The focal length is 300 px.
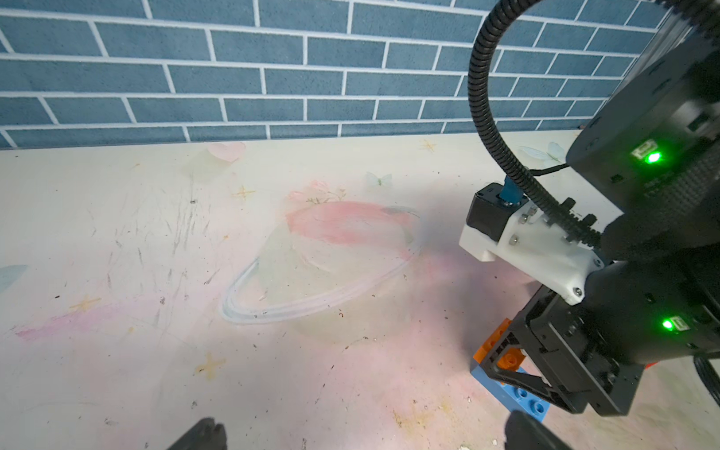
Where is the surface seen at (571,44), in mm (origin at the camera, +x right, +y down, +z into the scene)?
(374, -296, 549)

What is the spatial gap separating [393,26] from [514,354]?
43.1cm

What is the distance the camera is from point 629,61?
1.996 feet

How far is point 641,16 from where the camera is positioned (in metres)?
0.549

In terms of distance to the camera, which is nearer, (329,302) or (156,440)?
(156,440)

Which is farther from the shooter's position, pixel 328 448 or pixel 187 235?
pixel 187 235

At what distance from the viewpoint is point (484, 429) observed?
244mm

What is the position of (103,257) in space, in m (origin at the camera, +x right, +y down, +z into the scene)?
(-0.265, 0.032, 0.310)

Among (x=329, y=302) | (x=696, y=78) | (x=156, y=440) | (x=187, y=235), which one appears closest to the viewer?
(x=696, y=78)

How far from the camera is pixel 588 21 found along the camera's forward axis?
0.528 meters

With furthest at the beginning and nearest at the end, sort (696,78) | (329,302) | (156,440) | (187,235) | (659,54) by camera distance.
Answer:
(659,54)
(187,235)
(329,302)
(156,440)
(696,78)

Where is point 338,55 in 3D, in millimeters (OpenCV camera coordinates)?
(-31, -228, 456)

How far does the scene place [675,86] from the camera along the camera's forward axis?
0.106 metres

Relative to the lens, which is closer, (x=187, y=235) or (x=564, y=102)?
(x=187, y=235)

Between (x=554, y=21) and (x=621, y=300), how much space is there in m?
0.531

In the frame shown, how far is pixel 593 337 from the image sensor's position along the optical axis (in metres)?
0.163

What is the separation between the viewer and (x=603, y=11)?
523mm

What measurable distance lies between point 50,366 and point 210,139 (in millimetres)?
340

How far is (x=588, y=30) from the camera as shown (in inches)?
21.19

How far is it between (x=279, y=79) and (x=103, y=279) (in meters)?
0.325

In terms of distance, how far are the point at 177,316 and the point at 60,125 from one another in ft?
1.111

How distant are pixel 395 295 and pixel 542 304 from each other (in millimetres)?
158

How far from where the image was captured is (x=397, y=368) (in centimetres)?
26.9
